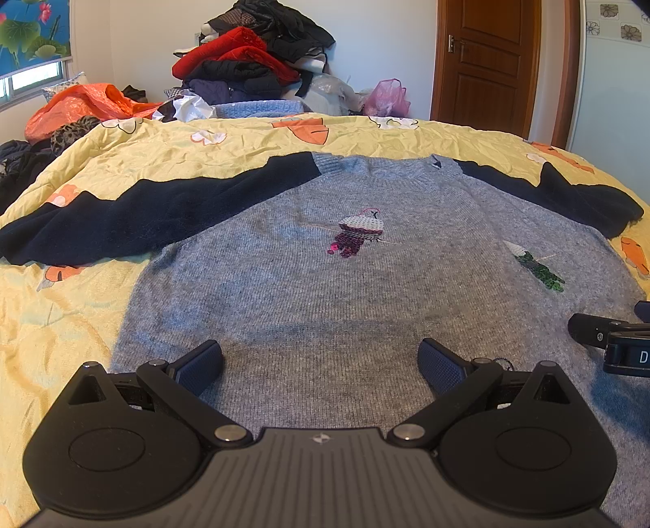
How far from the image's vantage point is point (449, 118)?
6.417 feet

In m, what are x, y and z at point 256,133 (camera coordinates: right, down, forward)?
(-0.094, -0.204, 0.415)

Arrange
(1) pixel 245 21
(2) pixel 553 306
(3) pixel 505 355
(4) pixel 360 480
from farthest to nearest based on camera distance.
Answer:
(1) pixel 245 21
(2) pixel 553 306
(3) pixel 505 355
(4) pixel 360 480

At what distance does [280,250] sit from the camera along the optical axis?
206 millimetres

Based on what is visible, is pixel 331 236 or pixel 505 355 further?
pixel 331 236

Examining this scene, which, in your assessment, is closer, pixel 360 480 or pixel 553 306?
pixel 360 480

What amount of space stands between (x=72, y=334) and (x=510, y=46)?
274.6cm

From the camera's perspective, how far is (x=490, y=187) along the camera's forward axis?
30.6cm

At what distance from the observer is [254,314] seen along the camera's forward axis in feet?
0.531

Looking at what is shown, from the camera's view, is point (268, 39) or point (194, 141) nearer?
point (194, 141)

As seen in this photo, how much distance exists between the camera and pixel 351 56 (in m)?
1.771

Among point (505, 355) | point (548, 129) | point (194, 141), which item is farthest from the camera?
point (548, 129)

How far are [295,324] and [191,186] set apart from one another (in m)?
0.199

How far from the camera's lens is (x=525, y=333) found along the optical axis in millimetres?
147

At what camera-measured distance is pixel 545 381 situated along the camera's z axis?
6.9cm

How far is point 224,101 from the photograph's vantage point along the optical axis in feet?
4.141

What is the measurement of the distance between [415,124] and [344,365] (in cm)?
53.3

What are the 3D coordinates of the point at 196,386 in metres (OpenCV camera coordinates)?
(-0.050, 0.047, 0.110)

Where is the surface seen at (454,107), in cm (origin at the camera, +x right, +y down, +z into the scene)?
(101.7, -123.4, 189.7)

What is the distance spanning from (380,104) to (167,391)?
6.655 feet

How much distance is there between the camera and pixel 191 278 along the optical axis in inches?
7.17

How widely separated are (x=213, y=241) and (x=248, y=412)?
12.9 centimetres

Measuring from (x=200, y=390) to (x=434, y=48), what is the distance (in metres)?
2.449
